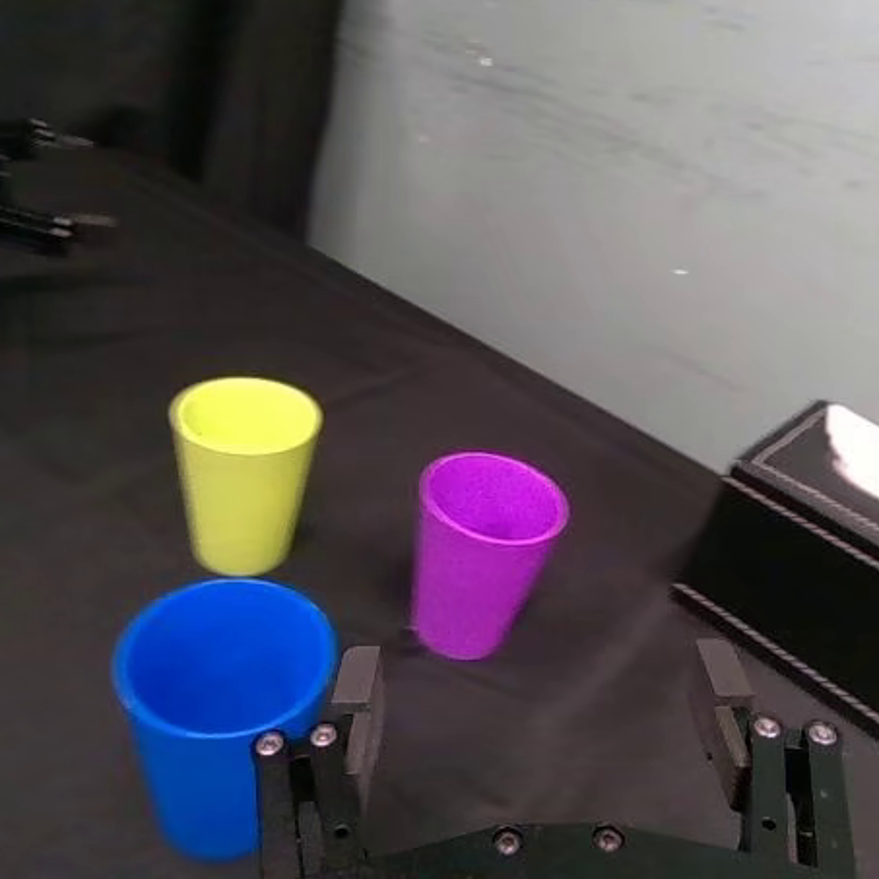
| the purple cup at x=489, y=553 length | 0.096 m |
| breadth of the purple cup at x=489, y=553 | 0.057 m |
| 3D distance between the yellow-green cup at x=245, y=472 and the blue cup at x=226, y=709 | 0.097 m |
